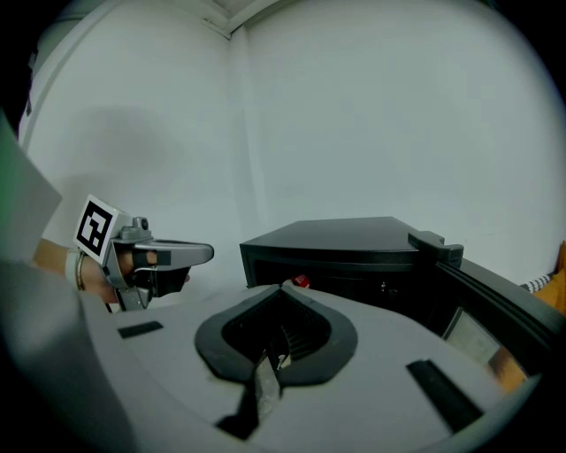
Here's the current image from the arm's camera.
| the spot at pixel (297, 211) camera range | 59.3cm. |
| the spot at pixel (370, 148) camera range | 40.3cm. |
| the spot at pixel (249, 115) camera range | 58.6cm. |
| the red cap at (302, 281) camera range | 32.8cm. |
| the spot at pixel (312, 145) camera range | 50.6cm. |
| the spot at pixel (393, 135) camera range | 34.7cm. |
